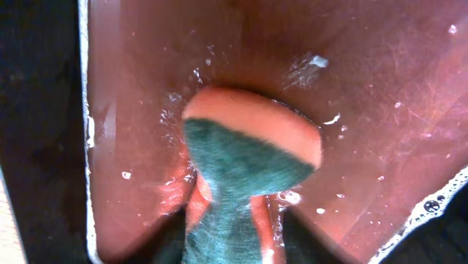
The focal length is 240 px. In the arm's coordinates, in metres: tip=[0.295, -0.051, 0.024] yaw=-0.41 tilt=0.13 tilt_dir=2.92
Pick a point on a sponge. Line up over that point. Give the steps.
Sponge: pixel (254, 145)
Where the gripper would land: (233, 213)
Gap right in the image ≈ 0.007 m
Gap up in the image ≈ 0.034 m
Image right, in the arm's axes = (cos(yaw), sin(yaw)) = (cos(-0.41), sin(-0.41)) = (0.917, -0.399)
Image up, in the arm's axes = (-sin(yaw), cos(yaw)) = (0.399, 0.917)
Move = gap right · image right + gap up · image up = 0.007 · (0.917, -0.399) + 0.034 · (0.399, 0.917) = (0.020, 0.028) m
Goal = tip + move = (0.295, -0.051) + (0.020, 0.028) = (0.315, -0.023) m
Length of the move = √(0.020² + 0.028²) = 0.034 m
Lined up already (within 0.02 m)? 0.034 ≥ 0.02, so no
